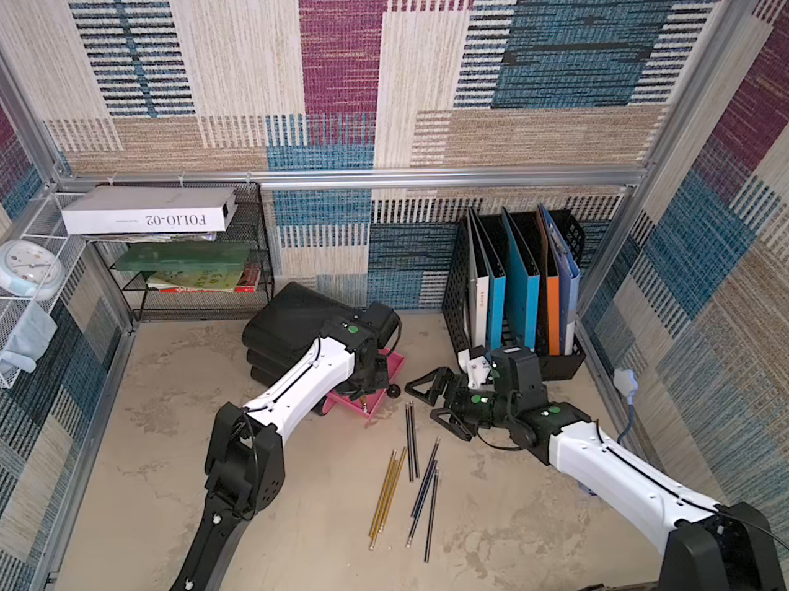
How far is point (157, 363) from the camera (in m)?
1.14
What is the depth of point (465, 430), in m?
0.78
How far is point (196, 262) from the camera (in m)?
0.95
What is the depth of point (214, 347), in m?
1.16
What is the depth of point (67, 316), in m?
1.00
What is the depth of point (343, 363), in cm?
67.5
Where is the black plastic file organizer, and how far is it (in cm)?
(507, 283), 87.2 cm
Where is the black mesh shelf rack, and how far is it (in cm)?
(226, 275), 103.8 cm
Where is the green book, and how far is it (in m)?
(229, 258), 1.017 m
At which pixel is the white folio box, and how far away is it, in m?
(145, 215), 0.798 m
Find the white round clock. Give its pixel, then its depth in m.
(38, 269), 0.774 m
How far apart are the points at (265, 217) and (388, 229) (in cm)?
28.0
